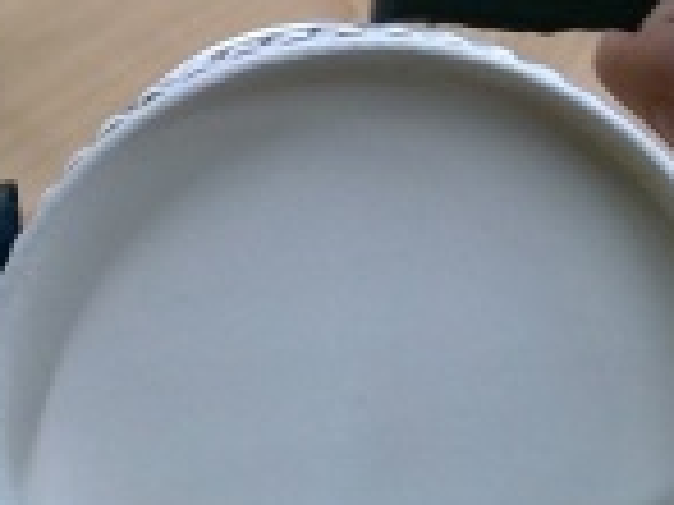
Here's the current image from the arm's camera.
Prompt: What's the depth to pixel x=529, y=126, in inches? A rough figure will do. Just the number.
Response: 3

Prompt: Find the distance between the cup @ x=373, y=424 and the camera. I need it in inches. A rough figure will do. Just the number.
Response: 3

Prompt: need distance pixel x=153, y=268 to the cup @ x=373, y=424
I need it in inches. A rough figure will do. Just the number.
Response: 1

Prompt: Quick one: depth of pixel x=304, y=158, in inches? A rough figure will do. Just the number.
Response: 3

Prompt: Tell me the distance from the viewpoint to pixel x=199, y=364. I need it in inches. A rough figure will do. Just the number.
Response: 3

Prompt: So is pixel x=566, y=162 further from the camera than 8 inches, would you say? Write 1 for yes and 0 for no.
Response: 0

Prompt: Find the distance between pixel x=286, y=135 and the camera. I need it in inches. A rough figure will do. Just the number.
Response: 3

